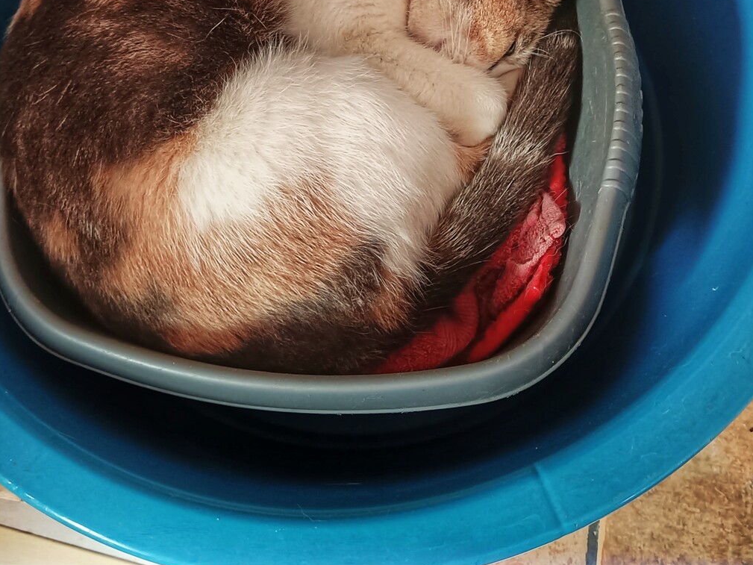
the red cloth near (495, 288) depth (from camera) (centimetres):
73.8
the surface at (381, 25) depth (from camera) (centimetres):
75.6
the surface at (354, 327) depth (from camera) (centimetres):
67.8
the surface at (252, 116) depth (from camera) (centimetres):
67.2
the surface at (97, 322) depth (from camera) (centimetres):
71.1
